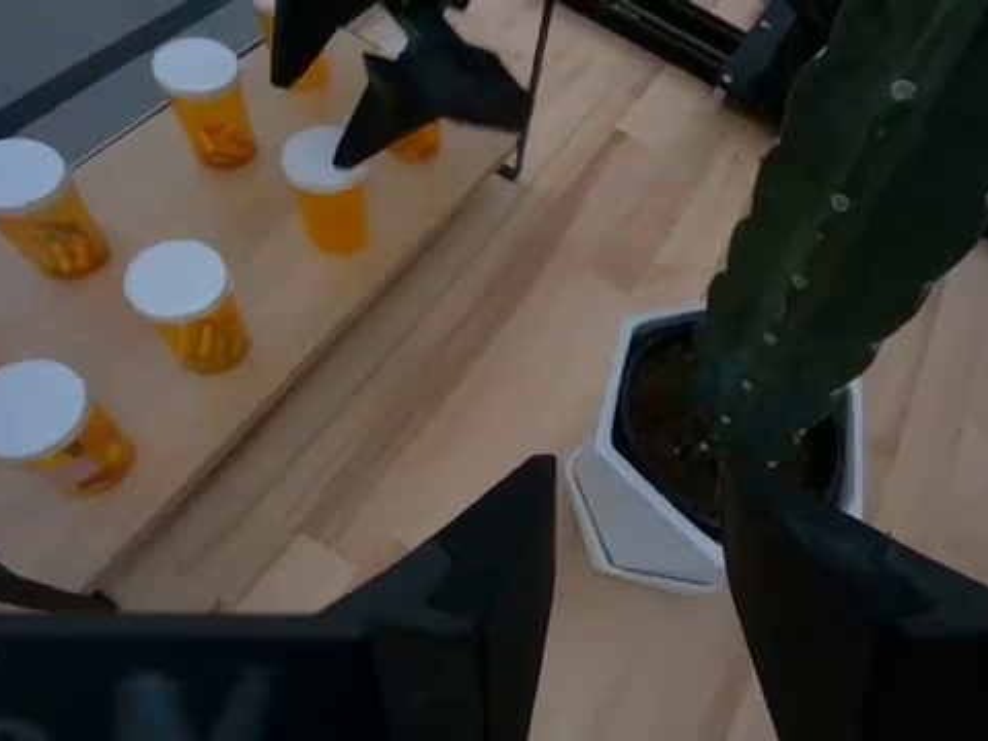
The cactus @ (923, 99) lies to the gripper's right.
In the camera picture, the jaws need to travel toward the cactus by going up.
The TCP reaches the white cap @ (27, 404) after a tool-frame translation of 24.8 centimeters left, 5.1 centimeters down and 16.2 centimeters forward.
